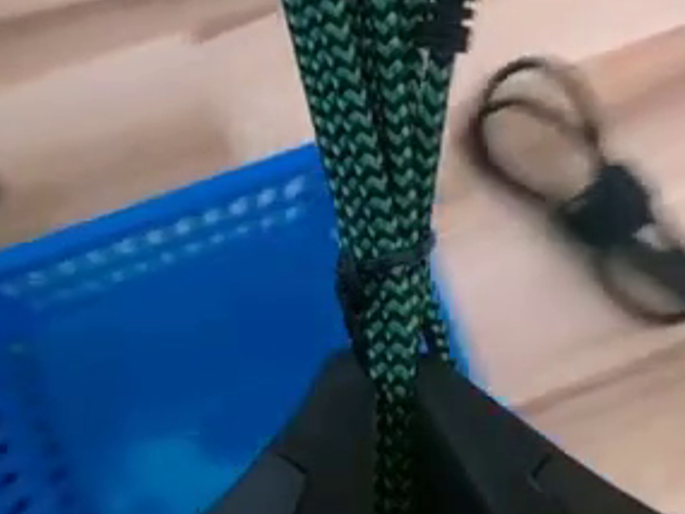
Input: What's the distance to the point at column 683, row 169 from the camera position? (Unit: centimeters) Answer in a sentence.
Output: Along the camera's viewing axis, the point at column 683, row 169 is 25.2cm out.
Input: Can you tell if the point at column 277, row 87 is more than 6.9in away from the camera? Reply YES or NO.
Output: YES
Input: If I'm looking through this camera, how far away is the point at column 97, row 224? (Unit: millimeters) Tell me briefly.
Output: The depth of the point at column 97, row 224 is 171mm.
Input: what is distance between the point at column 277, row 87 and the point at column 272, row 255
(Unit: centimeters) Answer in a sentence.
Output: The point at column 277, row 87 and the point at column 272, row 255 sit about 5.1cm from each other.
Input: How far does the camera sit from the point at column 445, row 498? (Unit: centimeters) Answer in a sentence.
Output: From where the picture was taken, the point at column 445, row 498 is about 8.0cm away.
